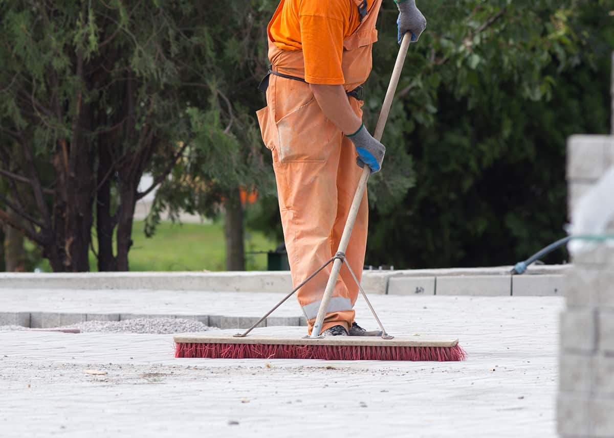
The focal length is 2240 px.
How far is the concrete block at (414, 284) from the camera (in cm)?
1859.4
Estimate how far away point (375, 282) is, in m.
18.609
